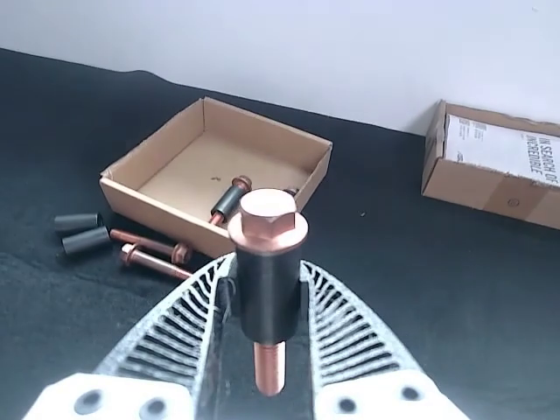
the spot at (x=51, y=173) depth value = 16.0 inches
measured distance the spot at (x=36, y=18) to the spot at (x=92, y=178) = 11.2 inches
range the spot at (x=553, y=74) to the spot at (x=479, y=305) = 10.4 inches
